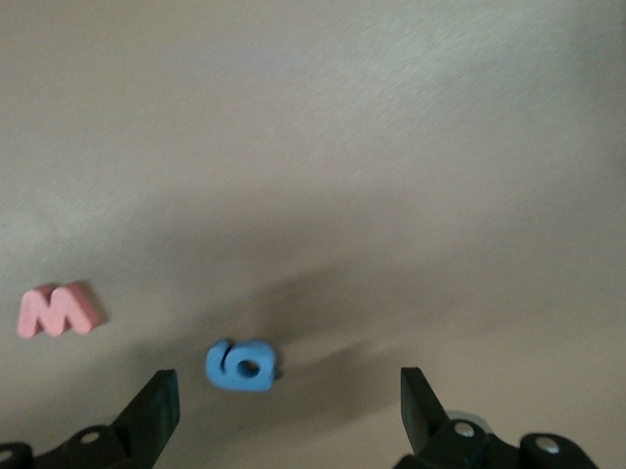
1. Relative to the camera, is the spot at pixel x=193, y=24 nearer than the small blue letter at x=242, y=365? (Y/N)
Y
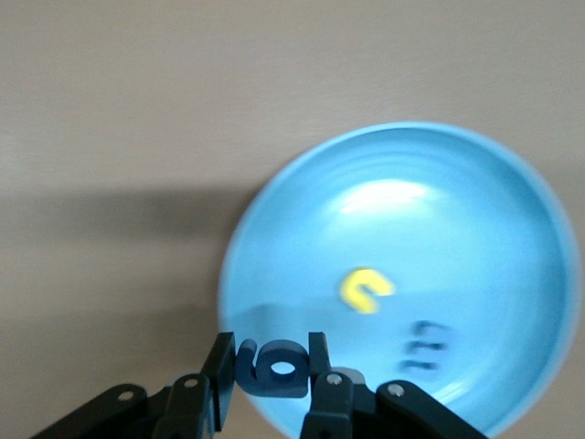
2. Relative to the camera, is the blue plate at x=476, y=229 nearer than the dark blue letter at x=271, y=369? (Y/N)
N
